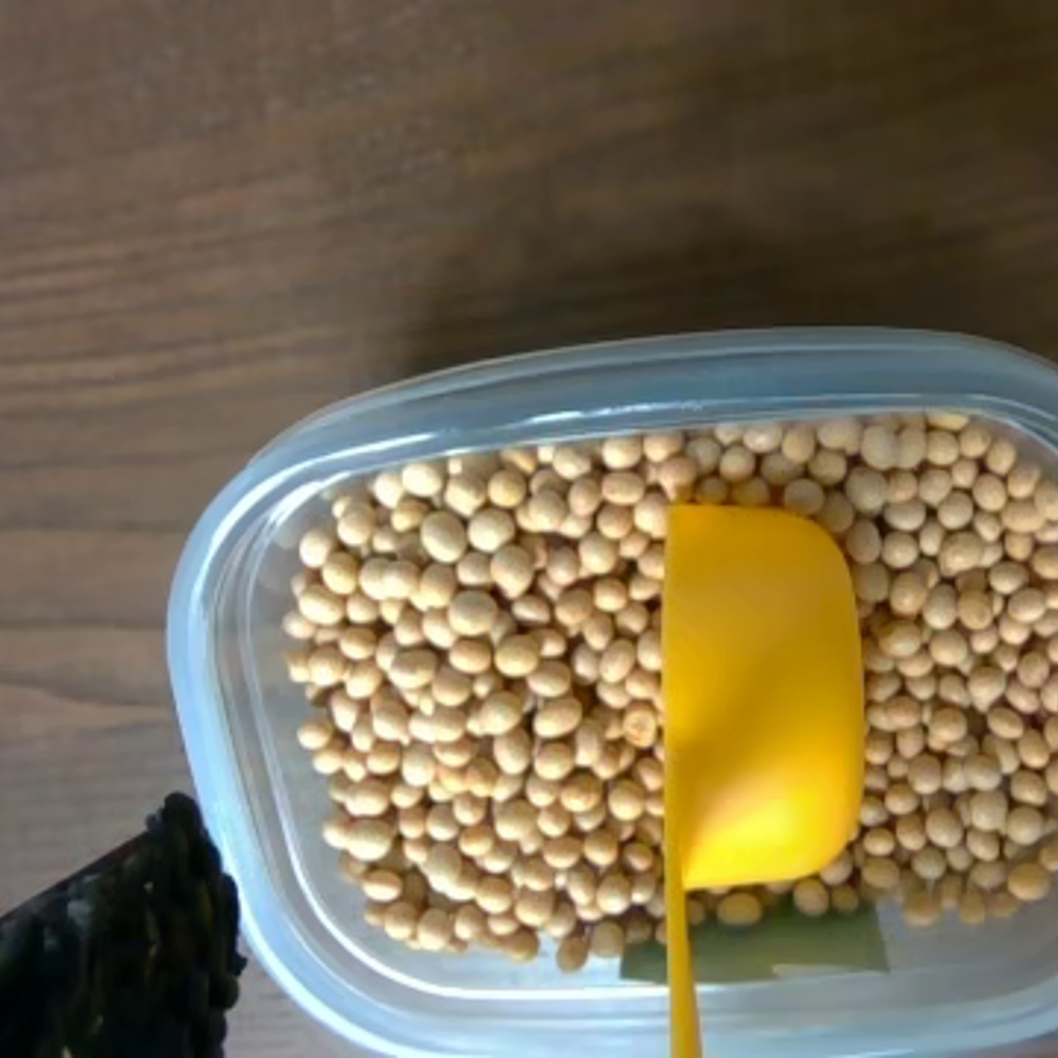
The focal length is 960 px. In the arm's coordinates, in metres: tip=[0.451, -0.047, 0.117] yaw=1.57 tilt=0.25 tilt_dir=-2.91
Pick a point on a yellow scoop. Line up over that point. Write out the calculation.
Yellow scoop: pixel (759, 692)
Where the gripper would land: (691, 685)
Gap right in the image: about 0.010 m
Gap up in the image: about -0.001 m
Image right, in the arm's axes = (cos(yaw), sin(yaw)) = (cos(1.57), sin(1.57)) = (0.001, 1.000)
Image up, in the arm's axes = (-sin(yaw), cos(yaw)) = (-1.000, 0.001)
Move = gap right * image right + gap up * image up = 0.010 * (0.001, 1.000) + (-0.001) * (-1.000, 0.001) = (0.001, 0.010) m
Goal = tip + move = (0.451, -0.047) + (0.001, 0.010) = (0.452, -0.037) m
Length of the move = sqrt(0.001^2 + 0.010^2) = 0.010 m
Lined up before the move (within 0.02 m)? 0.010 < 0.02, so yes
